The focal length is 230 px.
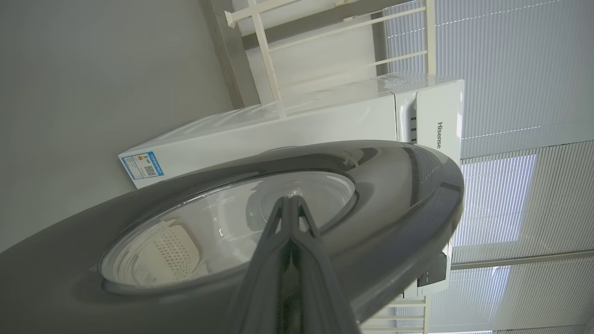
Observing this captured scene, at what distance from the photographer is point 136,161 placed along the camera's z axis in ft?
1.692

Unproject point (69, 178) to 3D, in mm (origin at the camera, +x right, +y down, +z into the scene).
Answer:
(-445, 32, 425)

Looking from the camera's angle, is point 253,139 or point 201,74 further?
point 201,74

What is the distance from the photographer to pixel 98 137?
1.584 feet

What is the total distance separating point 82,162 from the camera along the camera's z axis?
450 mm

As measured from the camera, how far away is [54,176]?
1.314 feet

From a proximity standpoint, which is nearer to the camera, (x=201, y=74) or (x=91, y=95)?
(x=91, y=95)

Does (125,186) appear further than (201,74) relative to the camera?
No

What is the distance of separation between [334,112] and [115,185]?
0.519 m

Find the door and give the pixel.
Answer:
(394,186)

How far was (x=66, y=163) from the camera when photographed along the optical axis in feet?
1.382

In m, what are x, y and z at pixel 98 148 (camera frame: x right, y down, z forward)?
(-0.436, -0.030, 0.482)

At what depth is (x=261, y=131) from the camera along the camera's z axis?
1.489 ft

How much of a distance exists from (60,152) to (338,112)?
53.5 centimetres

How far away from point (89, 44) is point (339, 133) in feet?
1.881

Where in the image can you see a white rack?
(278, 55)

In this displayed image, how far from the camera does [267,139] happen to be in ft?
1.502

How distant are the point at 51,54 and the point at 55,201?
27.7 cm

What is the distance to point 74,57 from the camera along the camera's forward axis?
0.436 m
